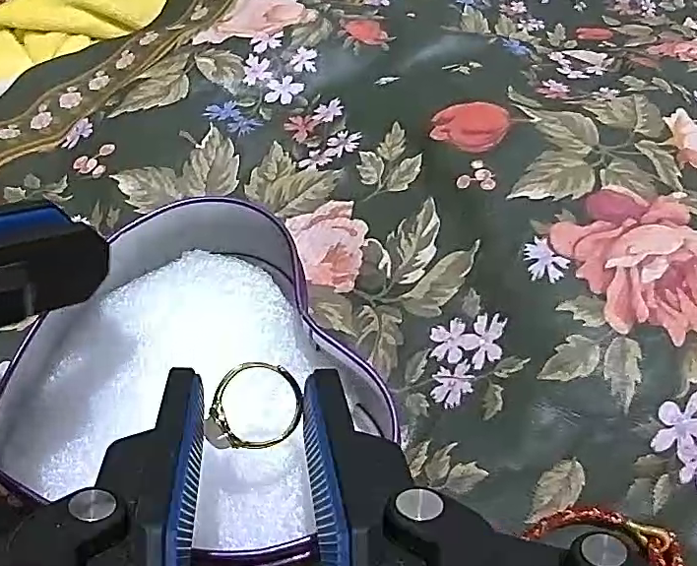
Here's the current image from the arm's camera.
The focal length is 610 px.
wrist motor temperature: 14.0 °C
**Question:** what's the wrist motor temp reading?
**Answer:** 14.0 °C

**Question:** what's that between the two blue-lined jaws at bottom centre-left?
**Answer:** a gold-coloured ring

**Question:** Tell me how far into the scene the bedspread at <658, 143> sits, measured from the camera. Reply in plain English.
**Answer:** The camera is 20.7 centimeters from the bedspread at <658, 143>.

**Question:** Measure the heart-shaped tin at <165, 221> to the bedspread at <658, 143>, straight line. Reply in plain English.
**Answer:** Looks like 18.0 centimeters.

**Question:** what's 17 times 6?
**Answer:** 102

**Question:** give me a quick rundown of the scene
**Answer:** A gripper with black and blue fingers is over an open heart-shaped container with a purple rim and white padding, with a gold-coloured ring between its jaws. The container sits on a dark floral fabric. There's a yellow cloth at the top left and a red braided item at the bottom right.

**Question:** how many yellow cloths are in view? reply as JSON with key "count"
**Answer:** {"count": 1}

